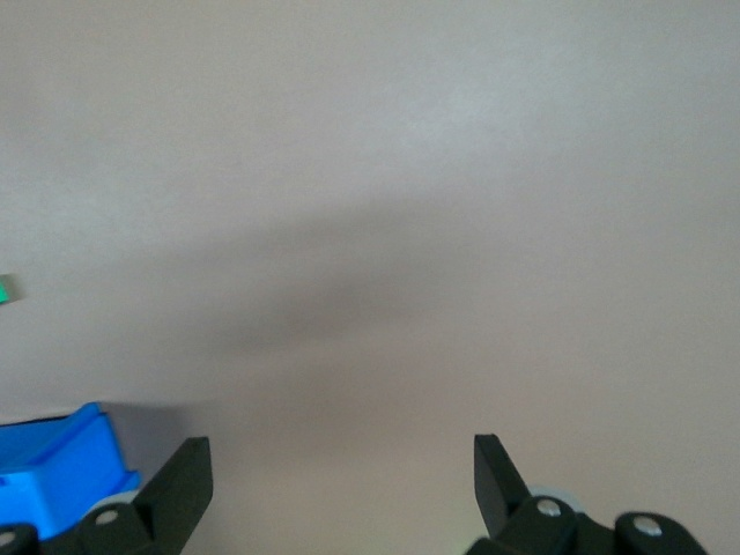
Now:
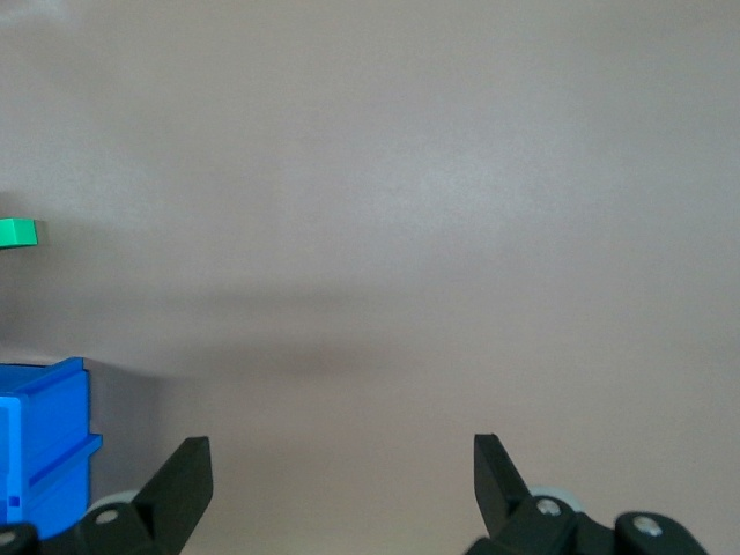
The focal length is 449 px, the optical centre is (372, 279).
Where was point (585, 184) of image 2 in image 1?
[600, 98]
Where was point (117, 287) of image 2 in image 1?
[108, 326]
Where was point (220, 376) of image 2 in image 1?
[236, 394]
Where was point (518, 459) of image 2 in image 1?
[569, 421]
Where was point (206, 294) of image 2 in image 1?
[199, 314]
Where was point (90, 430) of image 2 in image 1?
[126, 468]
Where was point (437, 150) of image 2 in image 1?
[413, 99]
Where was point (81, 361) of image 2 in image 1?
[95, 406]
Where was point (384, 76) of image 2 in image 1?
[330, 23]
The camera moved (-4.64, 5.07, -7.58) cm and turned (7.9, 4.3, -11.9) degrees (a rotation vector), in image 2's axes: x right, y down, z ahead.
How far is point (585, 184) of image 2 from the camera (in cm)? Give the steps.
Same point in image 1: (600, 98)
Lens distortion: small
Without the rotation = (600, 98) rotated by (-7.9, -4.3, 11.9) degrees = (575, 214)
Parallax in y = 214 − 184 = 30 px
Pixels from centre = 214 − 279 = -65 px
Depth = (focal length × move down − pixels from centre × move ahead) ÷ parallax = (449 × 5.07 − (-65) × (-7.58)) ÷ 30 = (2276.43 − 492.7) ÷ 30 = 1783.73 ÷ 30 = 59.5 cm
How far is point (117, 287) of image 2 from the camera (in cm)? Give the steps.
Same point in image 1: (108, 326)
Lens distortion: small
Without the rotation = (108, 326) rotated by (-7.9, -4.3, 11.9) degrees = (45, 330)
Parallax in x = 45 − 117 = -72 px
Pixels from centre = 45 − 372 = -327 px
Depth = (focal length × move right − pixels from centre × move ahead) ÷ parallax = (449 × (-4.64) − (-327) × (-7.58)) ÷ (-72) = (-2083.36 − 2478.66) ÷ (-72) = -4562.02 ÷ (-72) = 63.4 cm
